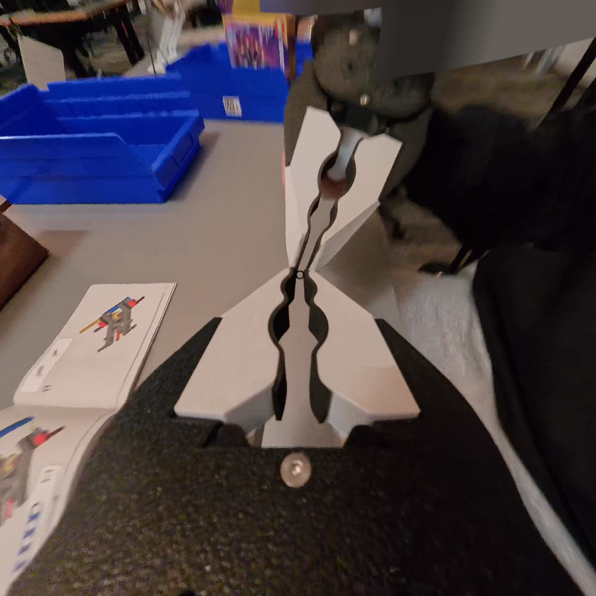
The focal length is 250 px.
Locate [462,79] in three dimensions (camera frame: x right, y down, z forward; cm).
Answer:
(166.1, -219.9, 252.2)

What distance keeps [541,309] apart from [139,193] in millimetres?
495

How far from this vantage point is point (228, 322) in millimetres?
94

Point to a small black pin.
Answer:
(299, 274)

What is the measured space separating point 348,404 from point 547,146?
351 mm

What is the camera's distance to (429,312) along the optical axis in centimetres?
32.2

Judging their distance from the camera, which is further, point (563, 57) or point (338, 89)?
point (563, 57)

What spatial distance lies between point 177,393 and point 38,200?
53.2cm

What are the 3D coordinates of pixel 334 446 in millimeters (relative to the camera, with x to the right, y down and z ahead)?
(28, 113, 190)

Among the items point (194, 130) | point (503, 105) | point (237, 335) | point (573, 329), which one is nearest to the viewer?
point (237, 335)

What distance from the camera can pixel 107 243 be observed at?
341 mm

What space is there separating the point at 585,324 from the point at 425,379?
20.0 centimetres

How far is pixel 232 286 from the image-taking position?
28.5 cm

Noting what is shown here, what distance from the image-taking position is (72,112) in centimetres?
46.1

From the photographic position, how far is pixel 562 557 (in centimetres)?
18.3

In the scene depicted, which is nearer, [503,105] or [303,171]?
[303,171]

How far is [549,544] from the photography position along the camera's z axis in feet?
0.623

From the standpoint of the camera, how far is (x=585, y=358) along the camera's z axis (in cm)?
17.6
